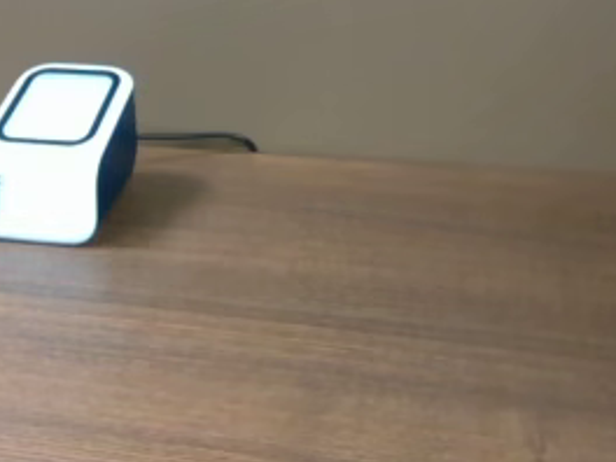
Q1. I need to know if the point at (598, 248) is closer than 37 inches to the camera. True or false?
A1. True

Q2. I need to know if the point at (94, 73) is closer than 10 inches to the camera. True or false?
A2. False

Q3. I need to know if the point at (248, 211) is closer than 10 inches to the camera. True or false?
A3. False

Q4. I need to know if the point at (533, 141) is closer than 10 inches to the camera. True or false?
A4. False

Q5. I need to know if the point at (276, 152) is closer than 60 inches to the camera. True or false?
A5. True

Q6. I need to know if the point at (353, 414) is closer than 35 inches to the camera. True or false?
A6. True

